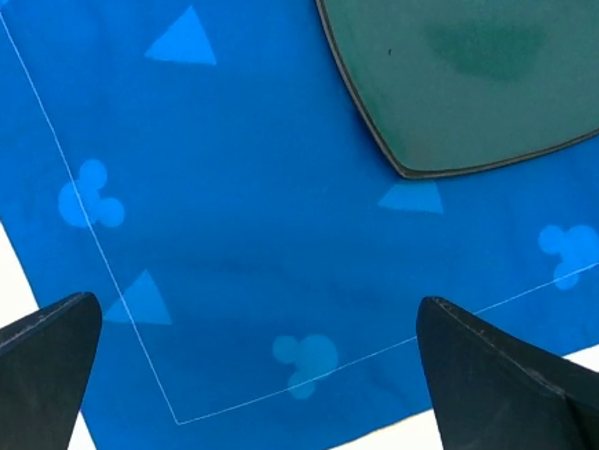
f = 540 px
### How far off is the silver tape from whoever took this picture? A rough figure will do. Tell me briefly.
I can't find the silver tape in this picture.

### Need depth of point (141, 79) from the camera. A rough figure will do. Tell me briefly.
It's roughly 27 centimetres from the lens.

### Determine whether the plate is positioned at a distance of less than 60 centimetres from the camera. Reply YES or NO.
YES

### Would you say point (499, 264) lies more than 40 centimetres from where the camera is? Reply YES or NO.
NO

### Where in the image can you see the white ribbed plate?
I can't spot any white ribbed plate.

